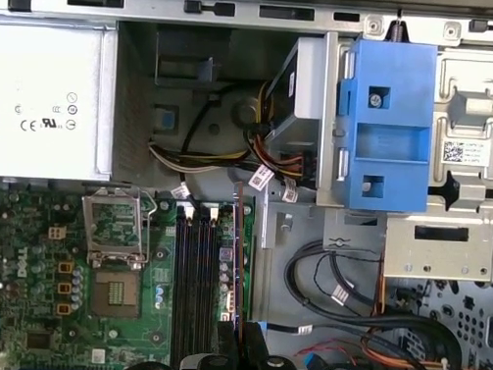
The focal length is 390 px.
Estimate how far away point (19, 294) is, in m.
0.342
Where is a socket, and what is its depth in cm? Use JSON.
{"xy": [115, 292], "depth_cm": 34.2}
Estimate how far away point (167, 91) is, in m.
0.347
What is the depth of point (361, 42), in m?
0.185
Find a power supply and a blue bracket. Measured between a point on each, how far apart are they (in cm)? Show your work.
Power supply: at (0, 96), depth ≈ 19.4 cm
Blue bracket: at (386, 122), depth ≈ 18.6 cm
Difference across the image ≈ 19.2 cm
Depth difference = 19.4 − 18.6 = 0.8 cm
Distance = √(difference across the image² + depth difference²) = √(19.2² + 0.8²) = 19.2 cm
